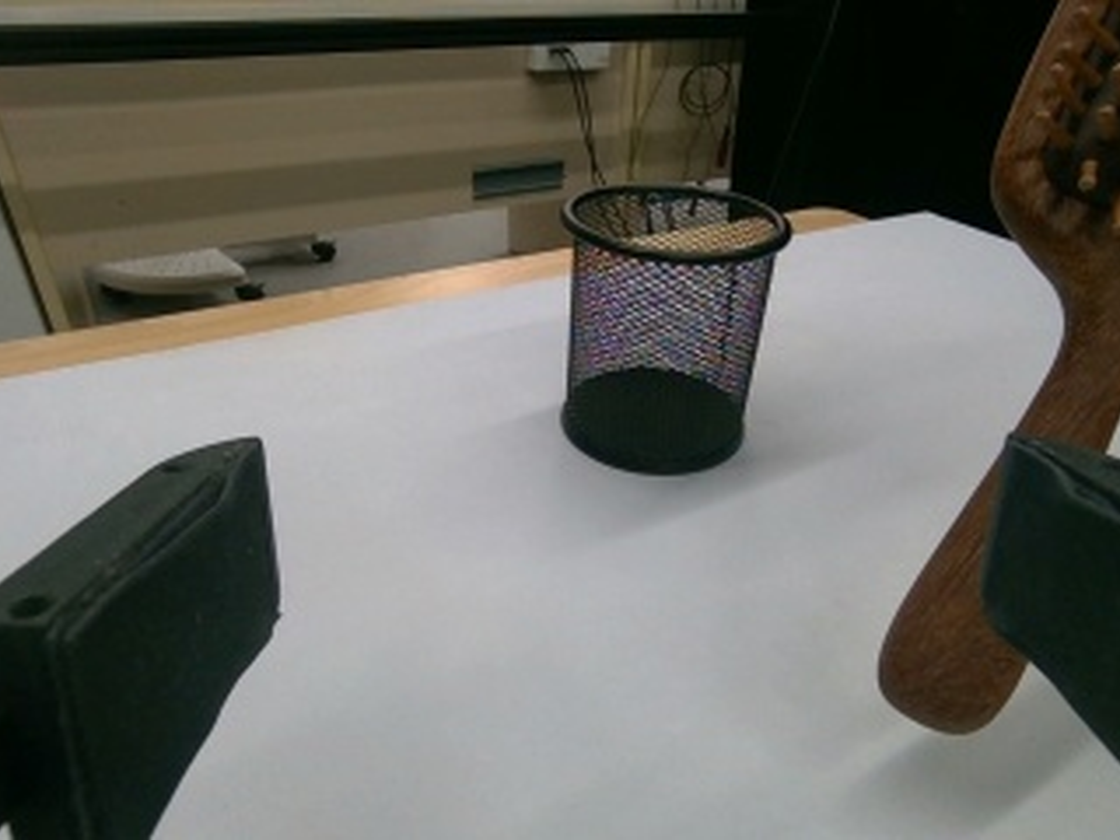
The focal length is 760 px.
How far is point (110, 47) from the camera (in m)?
0.906
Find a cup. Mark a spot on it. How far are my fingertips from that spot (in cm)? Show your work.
Where the fingertips would meet: at (612, 470), depth ≈ 11.4 cm
Cup: at (670, 323), depth ≈ 28.4 cm
Ahead = object depth - fingertip depth = 28.4 - 11.4 = 17.0 cm
Right of the fingertips ≈ 3.6 cm
Down from the fingertips ≈ -4.4 cm
Total distance = sqrt(ahead^2 + right^2 + down^2) = sqrt(17.0^2 + 3.6^2 + (-4.4)^2) = 17.9 cm
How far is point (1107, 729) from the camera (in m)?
0.077
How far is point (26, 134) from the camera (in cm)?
116.6
